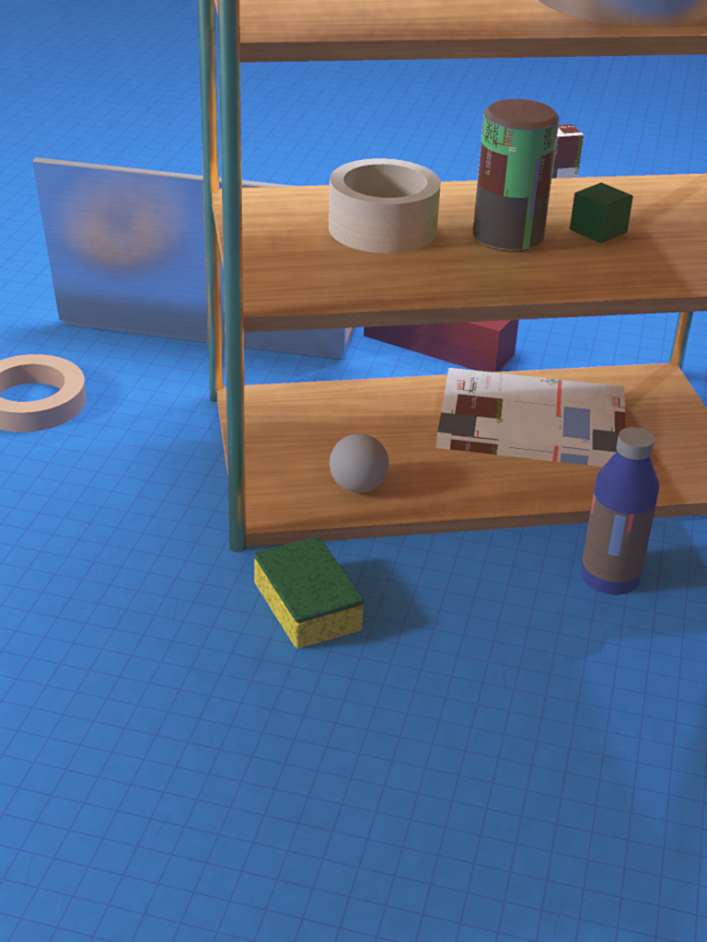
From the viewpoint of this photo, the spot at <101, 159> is 1.98m away.
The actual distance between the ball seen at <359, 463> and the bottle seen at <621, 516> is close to 0.25m.
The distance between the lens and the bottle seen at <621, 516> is 1.17m.
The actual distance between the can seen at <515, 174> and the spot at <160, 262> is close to 0.47m.
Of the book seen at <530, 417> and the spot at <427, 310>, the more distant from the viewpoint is the book seen at <530, 417>.
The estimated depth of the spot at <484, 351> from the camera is 1.51m.
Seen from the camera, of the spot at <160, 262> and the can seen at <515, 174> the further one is the spot at <160, 262>.
